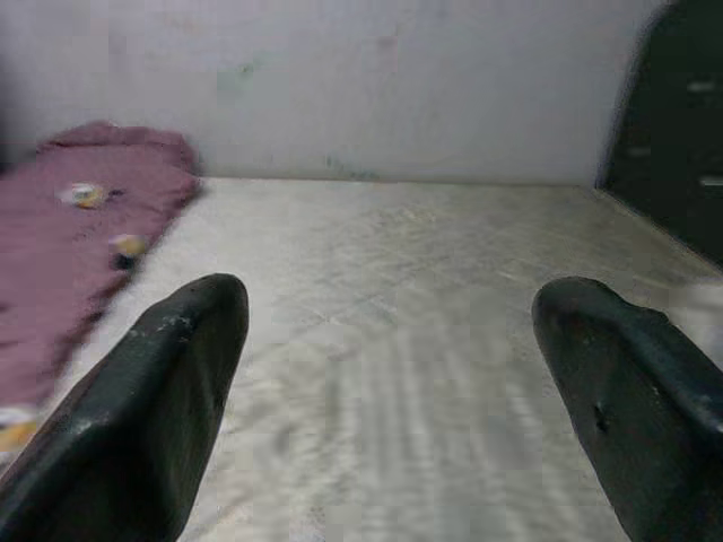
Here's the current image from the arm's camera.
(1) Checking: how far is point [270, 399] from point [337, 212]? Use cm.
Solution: 64.5 centimeters
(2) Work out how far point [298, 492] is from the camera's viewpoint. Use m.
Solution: 0.499 meters
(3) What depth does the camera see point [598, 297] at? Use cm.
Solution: 8.5 centimeters
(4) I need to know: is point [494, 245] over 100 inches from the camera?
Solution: no
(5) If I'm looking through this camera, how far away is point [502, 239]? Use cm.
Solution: 107.3 centimeters
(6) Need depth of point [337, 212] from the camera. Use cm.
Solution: 117.3 centimeters
